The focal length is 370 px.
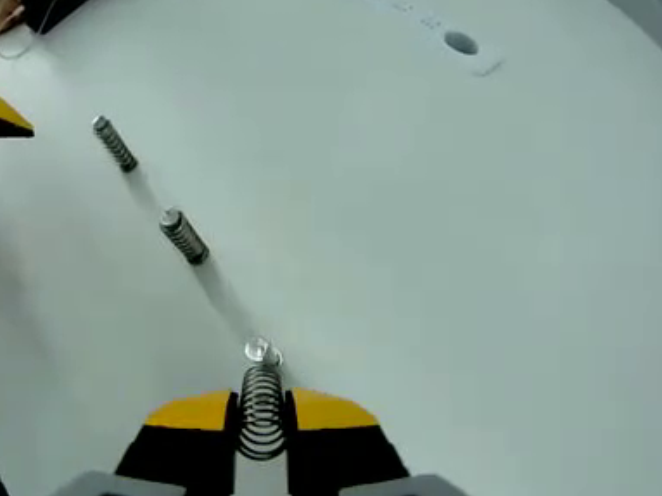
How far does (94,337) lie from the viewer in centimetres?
20.7

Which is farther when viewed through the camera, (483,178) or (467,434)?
(483,178)

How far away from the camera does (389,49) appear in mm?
324

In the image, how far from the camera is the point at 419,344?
0.724 ft

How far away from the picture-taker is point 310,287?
0.231 m

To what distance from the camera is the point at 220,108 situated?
286mm

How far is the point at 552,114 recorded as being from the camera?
30.5cm

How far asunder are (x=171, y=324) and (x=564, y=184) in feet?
1.095

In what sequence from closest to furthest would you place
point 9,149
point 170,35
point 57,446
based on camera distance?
point 57,446 → point 9,149 → point 170,35

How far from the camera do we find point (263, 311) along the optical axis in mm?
223

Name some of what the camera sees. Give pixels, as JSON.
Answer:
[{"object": "small spring", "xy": [256, 410]}]

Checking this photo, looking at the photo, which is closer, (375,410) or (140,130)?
(375,410)

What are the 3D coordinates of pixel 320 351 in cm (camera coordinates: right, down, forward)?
(-0.5, 6.3, 21.6)

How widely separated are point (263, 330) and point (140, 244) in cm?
11.0

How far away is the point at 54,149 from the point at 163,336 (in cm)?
22.5

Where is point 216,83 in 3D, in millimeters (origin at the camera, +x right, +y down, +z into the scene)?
(-101, -151, 298)

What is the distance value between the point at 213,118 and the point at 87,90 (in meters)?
0.169

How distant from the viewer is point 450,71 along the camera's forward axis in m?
0.316
